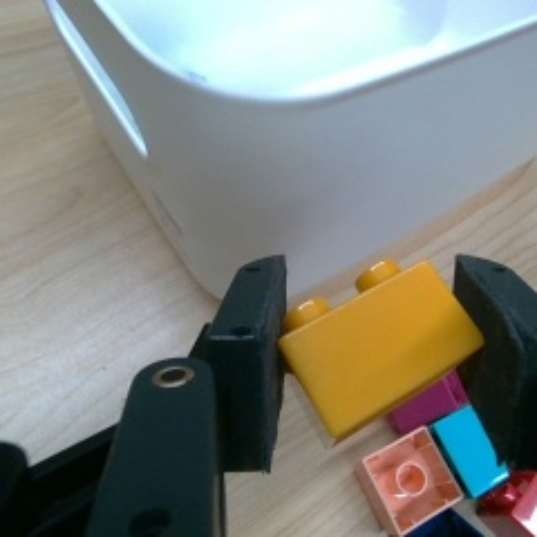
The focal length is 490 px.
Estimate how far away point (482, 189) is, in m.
0.28
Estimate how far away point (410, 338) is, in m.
0.09
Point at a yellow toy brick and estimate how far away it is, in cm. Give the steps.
Pixel: (381, 345)
Edge pixels: (304, 392), (459, 304)
Apparent size = √((459 − 304)² + (392 − 304)²) = 178 px
Physical size ≈ 3.4 cm
Distance = focal length × physical size / apparent size = 490 × 3.4 / 178 = 9.4 cm
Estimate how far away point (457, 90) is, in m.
0.14
